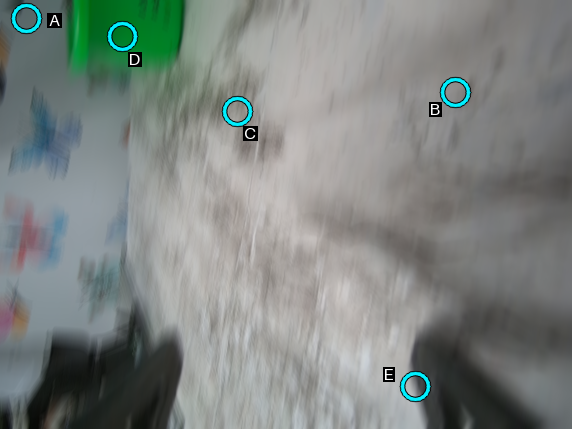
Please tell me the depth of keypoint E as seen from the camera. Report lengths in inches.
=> about 3.9 in
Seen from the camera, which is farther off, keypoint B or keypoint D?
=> keypoint D
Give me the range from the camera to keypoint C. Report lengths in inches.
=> about 8.0 in
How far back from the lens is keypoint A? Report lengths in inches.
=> about 17.8 in
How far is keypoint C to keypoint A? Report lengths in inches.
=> about 22.5 in
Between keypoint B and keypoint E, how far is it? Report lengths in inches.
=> about 4.4 in
